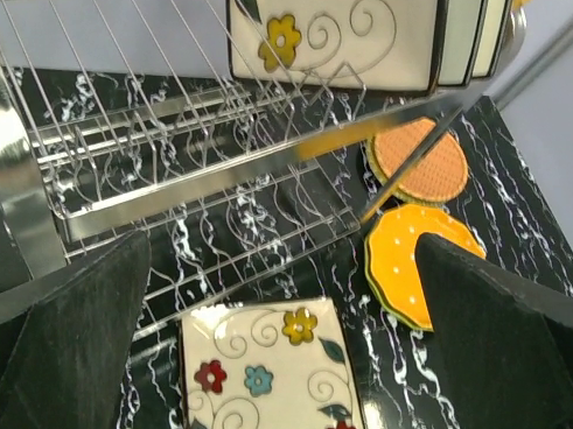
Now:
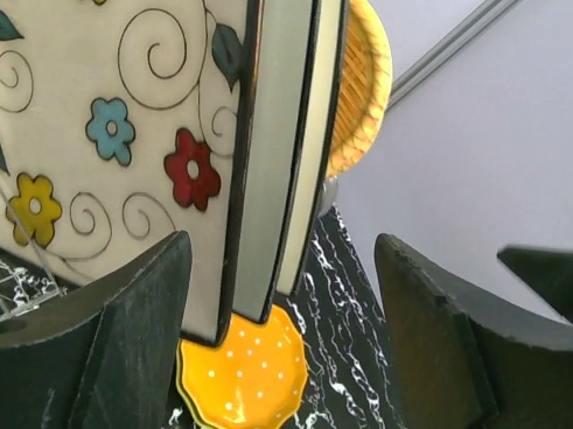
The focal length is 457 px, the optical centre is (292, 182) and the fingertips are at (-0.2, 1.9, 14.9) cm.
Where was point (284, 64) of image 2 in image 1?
out of view
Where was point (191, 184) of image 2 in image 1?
out of view
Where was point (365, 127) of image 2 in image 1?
out of view
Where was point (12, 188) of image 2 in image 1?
[263, 33]
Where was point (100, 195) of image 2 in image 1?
[332, 11]
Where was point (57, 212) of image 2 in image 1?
[298, 39]
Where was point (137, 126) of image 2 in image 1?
out of view
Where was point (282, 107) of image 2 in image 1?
out of view
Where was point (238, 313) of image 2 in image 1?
[445, 82]
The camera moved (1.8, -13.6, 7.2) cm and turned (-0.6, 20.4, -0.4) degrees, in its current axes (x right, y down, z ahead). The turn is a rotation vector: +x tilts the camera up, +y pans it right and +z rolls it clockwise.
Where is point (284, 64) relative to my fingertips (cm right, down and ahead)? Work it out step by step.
Match in image 1: out of view, so can't triangulate
Estimated depth ≈ 20.6 cm
Right of the camera = (x - centre x) · depth / focal length = (284 - 292) · 20.6 / 457 = -0.4 cm
Down from the camera = (y - centre y) · depth / focal length = (64 - 182) · 20.6 / 457 = -5.3 cm
Offset = (right, down, depth) - fingertips = (-0.4, -5.3, 20.6) - (-0.2, 1.9, 14.9) = (-0.2, -7.2, 5.7) cm
Between the fingers? no
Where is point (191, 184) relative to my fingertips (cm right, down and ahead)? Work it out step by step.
Match in image 1: out of view, so can't triangulate
Estimated depth ≈ 21.5 cm
Right of the camera = (x - centre x) · depth / focal length = (191 - 292) · 21.5 / 457 = -4.8 cm
Down from the camera = (y - centre y) · depth / focal length = (184 - 182) · 21.5 / 457 = 0.1 cm
Offset = (right, down, depth) - fingertips = (-4.8, 0.1, 21.5) - (-0.2, 1.9, 14.9) = (-4.6, -1.8, 6.6) cm
Between the fingers? no
